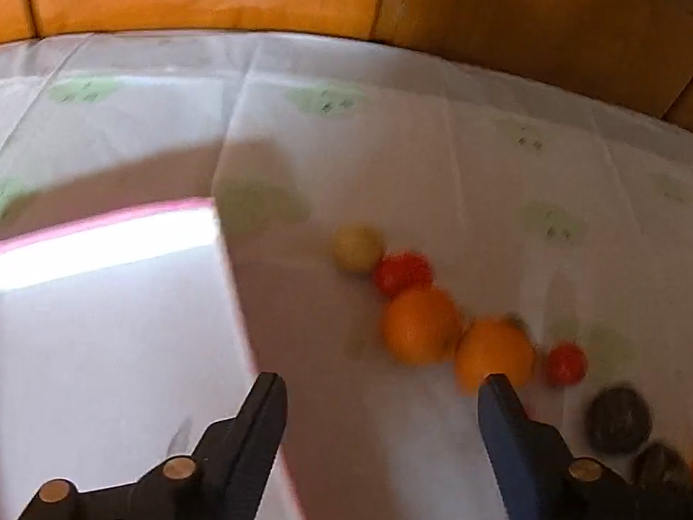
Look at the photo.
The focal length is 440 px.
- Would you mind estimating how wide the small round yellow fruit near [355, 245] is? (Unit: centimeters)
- A grasp on the small round yellow fruit near [355, 245] requires a jaw opening of about 2.9 centimeters.
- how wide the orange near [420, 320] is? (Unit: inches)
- The orange near [420, 320] is approximately 1.5 inches in width.
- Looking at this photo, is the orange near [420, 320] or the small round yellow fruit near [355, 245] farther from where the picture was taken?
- Between the orange near [420, 320] and the small round yellow fruit near [355, 245], the more distant from the lens is the small round yellow fruit.
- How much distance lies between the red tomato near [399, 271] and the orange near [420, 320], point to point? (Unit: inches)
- Measured point to point, the red tomato near [399, 271] and the orange near [420, 320] are 1.4 inches apart.
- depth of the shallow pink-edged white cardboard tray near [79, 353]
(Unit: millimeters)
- From where the picture was taken, the shallow pink-edged white cardboard tray near [79, 353] is about 183 millimeters away.
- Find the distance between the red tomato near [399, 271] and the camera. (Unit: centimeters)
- The red tomato near [399, 271] appears at a camera distance of 23.2 centimeters.
